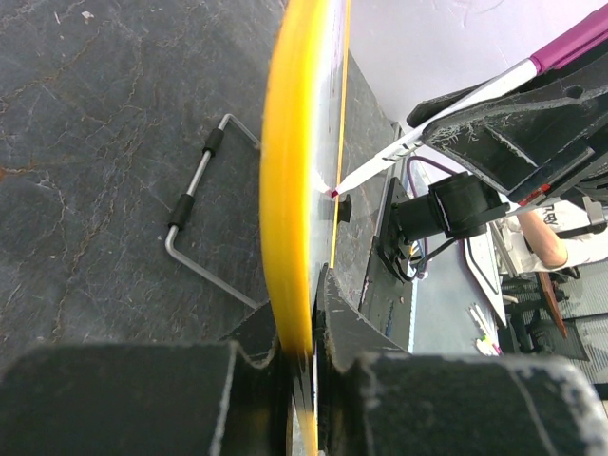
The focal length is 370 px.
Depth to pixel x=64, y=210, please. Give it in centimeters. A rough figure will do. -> 20 cm
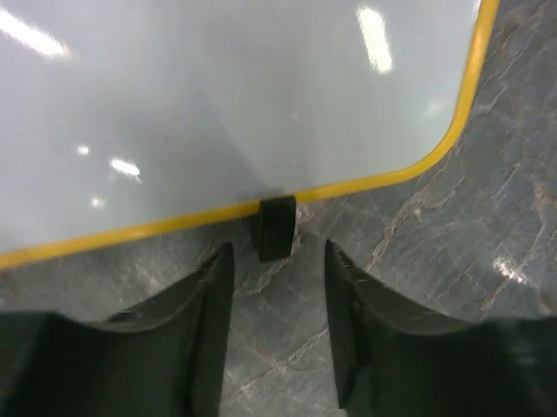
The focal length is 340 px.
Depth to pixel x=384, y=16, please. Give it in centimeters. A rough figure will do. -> 16 cm
